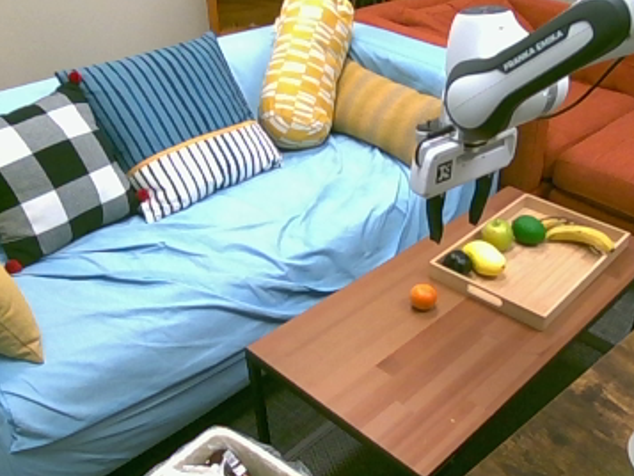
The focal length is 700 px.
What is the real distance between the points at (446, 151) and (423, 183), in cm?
5.6
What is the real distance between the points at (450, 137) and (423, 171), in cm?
6.5
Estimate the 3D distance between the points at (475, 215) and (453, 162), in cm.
14.8
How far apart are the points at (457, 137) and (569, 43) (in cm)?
27.2
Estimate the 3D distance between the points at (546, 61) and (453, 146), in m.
0.248
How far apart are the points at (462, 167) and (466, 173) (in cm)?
1.5
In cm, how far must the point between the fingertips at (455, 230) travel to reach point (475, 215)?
4.3
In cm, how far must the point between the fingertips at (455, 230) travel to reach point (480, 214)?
4.9
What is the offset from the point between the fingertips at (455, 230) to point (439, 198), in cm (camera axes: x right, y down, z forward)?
-3.2, -4.3, -8.6
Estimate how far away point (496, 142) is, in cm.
108.1
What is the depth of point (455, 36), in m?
0.944
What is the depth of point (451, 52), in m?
0.956
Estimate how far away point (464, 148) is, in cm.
102.7
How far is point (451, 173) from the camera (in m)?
1.037
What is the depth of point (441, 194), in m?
1.055
